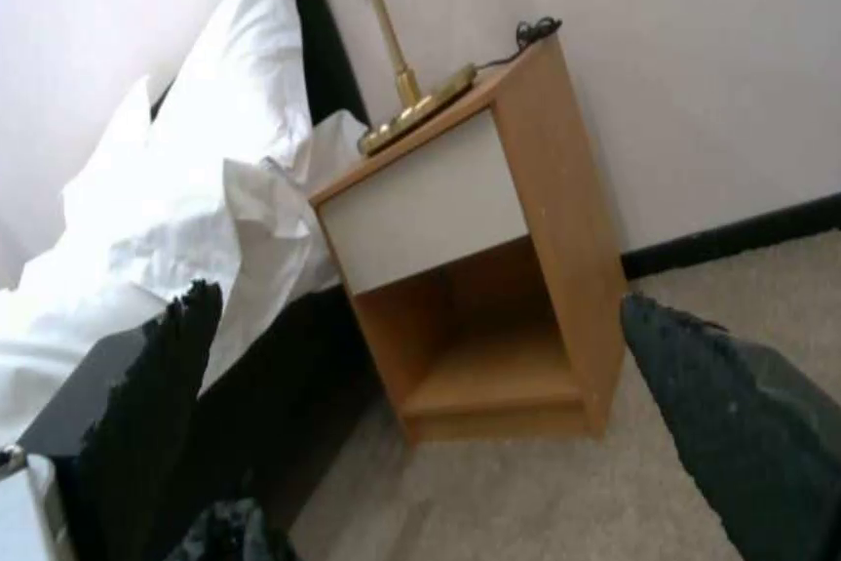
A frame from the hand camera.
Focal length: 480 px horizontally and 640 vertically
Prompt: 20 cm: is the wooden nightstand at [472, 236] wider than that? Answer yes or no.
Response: yes

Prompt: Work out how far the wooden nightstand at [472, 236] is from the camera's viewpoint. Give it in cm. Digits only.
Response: 72.3

